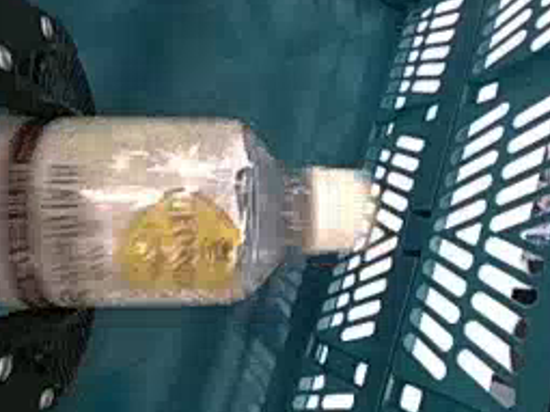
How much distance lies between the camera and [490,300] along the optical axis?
0.209 meters

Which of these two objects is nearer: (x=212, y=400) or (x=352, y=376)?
(x=352, y=376)

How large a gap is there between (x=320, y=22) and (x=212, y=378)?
0.285m

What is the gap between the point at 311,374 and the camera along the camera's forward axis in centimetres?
32.7

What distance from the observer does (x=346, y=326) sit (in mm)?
305

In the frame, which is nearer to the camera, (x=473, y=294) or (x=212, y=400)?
(x=473, y=294)

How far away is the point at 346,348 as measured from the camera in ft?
0.970

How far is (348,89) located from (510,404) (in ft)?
0.867

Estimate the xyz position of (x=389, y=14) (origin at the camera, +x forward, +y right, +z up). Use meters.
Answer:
(0.399, 0.097, 0.163)

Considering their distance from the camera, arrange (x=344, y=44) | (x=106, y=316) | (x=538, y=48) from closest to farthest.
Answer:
(x=538, y=48)
(x=106, y=316)
(x=344, y=44)

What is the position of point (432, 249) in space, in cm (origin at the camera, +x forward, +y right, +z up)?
(25.4, 8.5, -2.3)

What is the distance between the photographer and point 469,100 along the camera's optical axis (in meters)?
0.278

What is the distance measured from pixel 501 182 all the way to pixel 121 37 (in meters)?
0.256

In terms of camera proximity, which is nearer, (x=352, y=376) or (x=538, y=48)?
(x=538, y=48)

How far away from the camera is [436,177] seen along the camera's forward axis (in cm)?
27.3

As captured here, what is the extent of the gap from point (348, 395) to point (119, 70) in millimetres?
257

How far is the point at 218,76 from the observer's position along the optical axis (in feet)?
1.127

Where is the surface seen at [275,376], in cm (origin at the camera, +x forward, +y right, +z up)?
(34.7, 0.0, -12.7)

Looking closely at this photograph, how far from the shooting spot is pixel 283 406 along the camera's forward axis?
341 mm

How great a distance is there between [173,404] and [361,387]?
0.136 meters

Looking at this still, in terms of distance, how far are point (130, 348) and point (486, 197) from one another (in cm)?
24.0

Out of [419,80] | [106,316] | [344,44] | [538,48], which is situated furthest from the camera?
[344,44]

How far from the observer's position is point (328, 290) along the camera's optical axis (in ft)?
1.139
